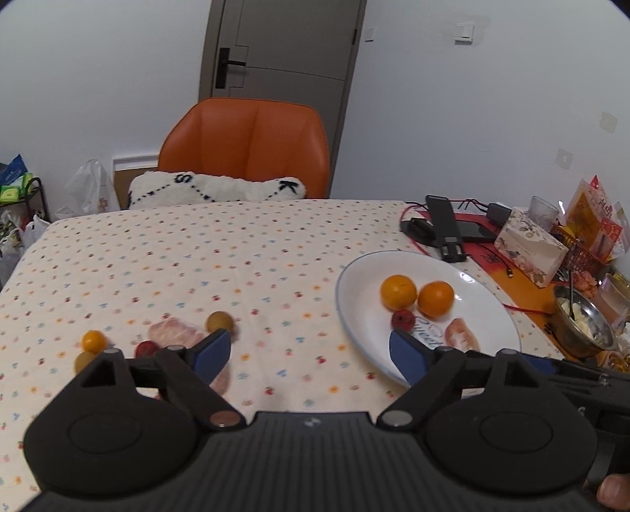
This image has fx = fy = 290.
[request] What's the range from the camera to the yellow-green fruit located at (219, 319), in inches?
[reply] That's 9.4 in.
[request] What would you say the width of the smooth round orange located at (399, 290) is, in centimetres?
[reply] 3.9 cm
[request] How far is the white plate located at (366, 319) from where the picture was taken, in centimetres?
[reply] About 28.7 cm from the camera.
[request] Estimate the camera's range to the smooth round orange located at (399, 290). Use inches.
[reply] Approximately 11.5 in.
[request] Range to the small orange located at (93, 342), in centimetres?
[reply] It's 18.9 cm away.
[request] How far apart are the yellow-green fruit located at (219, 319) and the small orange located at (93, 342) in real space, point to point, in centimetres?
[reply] Roughly 11.8 cm in a straight line.
